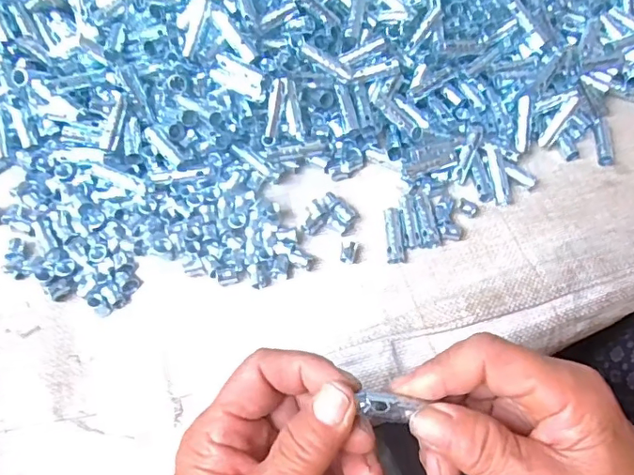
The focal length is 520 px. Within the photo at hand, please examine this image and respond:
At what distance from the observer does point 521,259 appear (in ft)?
1.094

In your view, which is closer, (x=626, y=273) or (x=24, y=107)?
(x=626, y=273)

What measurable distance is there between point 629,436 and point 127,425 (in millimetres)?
248

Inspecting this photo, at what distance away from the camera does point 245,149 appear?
363 millimetres

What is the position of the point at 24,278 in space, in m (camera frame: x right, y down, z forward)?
(-0.181, 0.026, 0.337)

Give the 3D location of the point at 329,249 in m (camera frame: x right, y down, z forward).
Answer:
(0.008, 0.008, 0.335)

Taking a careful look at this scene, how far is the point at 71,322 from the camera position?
0.326m

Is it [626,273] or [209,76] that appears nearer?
[626,273]

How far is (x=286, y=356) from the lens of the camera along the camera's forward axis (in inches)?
8.62

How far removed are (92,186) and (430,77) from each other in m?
0.250

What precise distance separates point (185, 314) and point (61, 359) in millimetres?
74

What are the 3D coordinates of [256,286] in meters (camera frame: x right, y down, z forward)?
(-0.036, 0.031, 0.324)

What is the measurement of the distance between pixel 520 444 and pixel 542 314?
136mm

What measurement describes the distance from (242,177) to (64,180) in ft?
0.397

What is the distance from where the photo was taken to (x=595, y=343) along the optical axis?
0.371 m

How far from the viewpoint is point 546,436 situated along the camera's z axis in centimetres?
19.6

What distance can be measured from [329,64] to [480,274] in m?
0.175

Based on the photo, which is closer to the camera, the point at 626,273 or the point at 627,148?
the point at 626,273

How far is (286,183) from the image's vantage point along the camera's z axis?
36.8cm

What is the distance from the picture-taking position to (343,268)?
1.085 feet

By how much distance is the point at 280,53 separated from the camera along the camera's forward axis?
37.8cm
